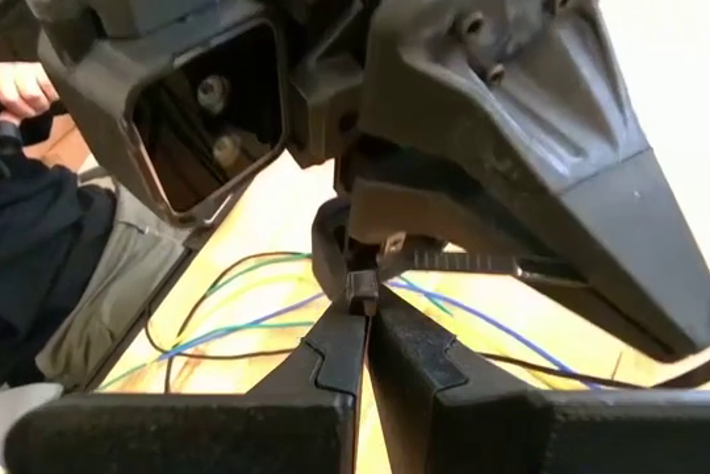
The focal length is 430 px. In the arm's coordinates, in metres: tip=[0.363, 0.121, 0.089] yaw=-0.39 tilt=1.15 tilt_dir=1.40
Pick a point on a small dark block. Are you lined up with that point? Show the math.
Small dark block: at (360, 282)
Spot straight below the gripper: (477, 434)
Offset right in the picture ≈ -0.001 m
Offset up in the picture ≈ -0.001 m
Picture right, in the arm's axes = (cos(yaw), sin(yaw)) = (cos(-0.39), sin(-0.39)) = (0.925, -0.380)
Picture up, in the arm's axes = (-sin(yaw), cos(yaw)) = (0.380, 0.925)
Move = offset right × picture right + offset up × picture up = -0.001 × (0.925, -0.380) + (-0.001) × (0.380, 0.925) = (-0.001, -0.001) m
Goal = tip + move = (0.363, 0.121) + (-0.001, -0.001) = (0.362, 0.120) m
Distance to move = √((-0.001)² + (-0.001)²) = 0.001 m
Lined up (within 0.02 m)? 0.001 < 0.02, so yes
